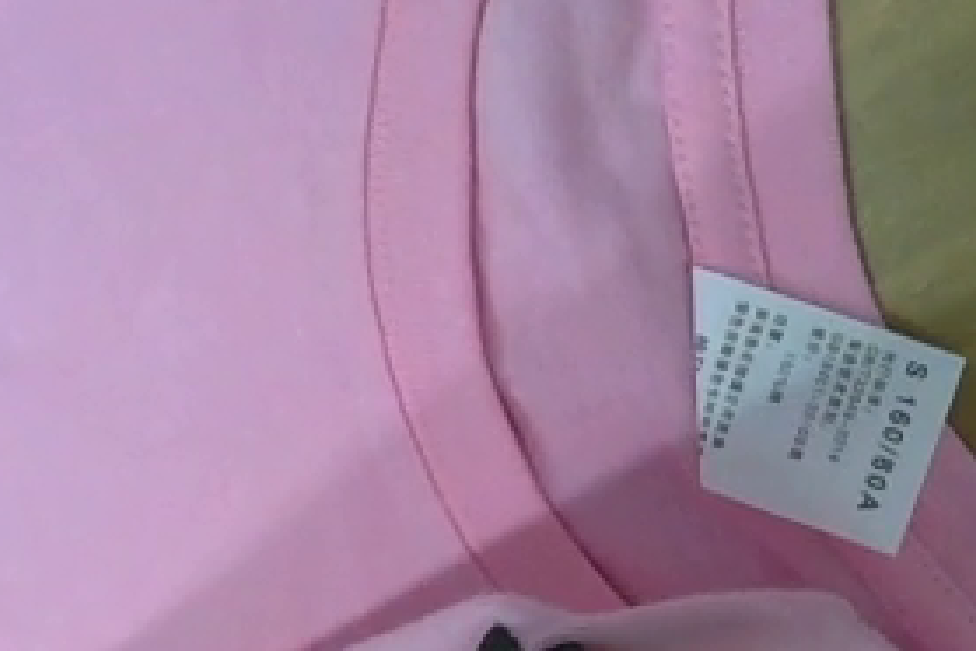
Query: Should the camera swing right or left to bring the pink t-shirt at (113,127) toward the centre of the view?
Result: left
Query: For someone facing the lens head-on, which arm, right or left, would have to reach across their body to touch the pink t-shirt at (113,127)?
Result: left
